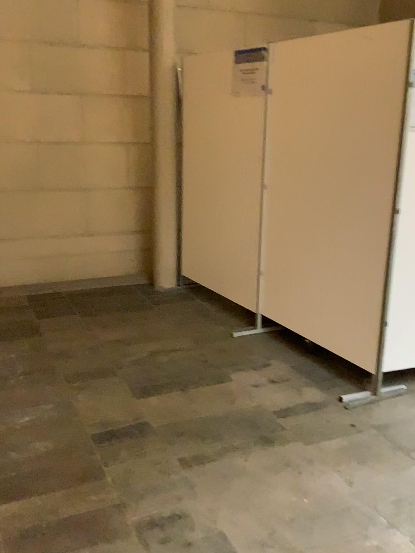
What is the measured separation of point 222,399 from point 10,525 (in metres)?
1.33

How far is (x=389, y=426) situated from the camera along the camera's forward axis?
2914 millimetres

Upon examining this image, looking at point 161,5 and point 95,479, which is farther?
point 161,5

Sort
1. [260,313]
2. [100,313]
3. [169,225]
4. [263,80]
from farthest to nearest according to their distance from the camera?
[169,225]
[100,313]
[260,313]
[263,80]

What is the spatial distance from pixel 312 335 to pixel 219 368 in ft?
2.04

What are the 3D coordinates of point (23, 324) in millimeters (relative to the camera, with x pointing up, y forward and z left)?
(-349, 4249, 1319)

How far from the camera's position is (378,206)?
300 cm

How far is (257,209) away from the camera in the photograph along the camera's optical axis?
4.01 metres

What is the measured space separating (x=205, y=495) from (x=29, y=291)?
311cm

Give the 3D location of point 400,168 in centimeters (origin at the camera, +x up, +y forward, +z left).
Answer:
(55, 294, -98)

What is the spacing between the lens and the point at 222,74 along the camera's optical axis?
4257mm

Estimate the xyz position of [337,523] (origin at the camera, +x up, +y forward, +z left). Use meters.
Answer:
(-0.94, 2.21, -0.50)

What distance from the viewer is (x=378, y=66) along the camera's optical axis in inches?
115

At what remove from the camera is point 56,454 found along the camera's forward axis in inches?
104

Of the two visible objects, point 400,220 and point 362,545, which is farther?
point 400,220

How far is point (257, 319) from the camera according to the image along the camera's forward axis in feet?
14.2

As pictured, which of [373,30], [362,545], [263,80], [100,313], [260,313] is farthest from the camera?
[100,313]

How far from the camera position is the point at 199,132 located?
15.1ft

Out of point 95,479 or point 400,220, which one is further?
point 400,220

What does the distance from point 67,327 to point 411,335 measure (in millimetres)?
2362

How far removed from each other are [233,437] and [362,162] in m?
1.57

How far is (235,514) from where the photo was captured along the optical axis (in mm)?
2251

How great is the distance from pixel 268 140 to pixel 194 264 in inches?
57.3
